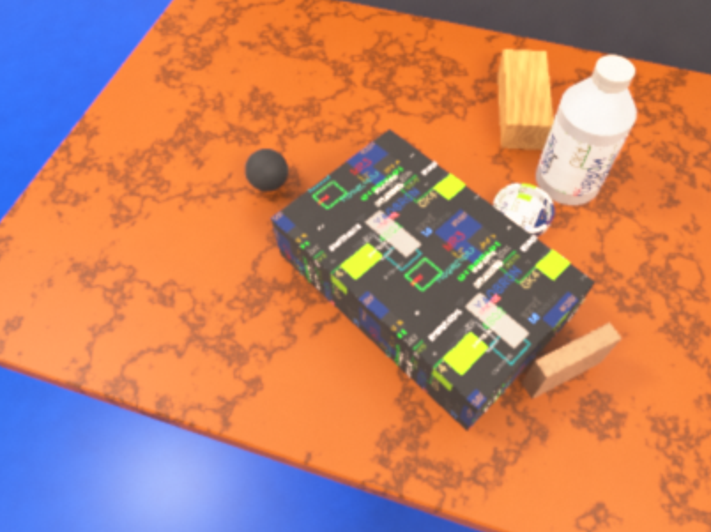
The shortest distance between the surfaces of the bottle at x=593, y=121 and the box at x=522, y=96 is 0.4 inches.
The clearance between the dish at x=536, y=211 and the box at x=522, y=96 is 2.2 inches.
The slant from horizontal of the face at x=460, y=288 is 0°.
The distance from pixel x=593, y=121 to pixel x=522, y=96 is 5.1 inches.
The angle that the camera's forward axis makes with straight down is 30°.
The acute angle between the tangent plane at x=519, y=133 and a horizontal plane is 89°.
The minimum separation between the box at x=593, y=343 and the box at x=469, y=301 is 0.2 inches.
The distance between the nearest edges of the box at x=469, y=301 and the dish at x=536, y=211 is 0.9 inches.
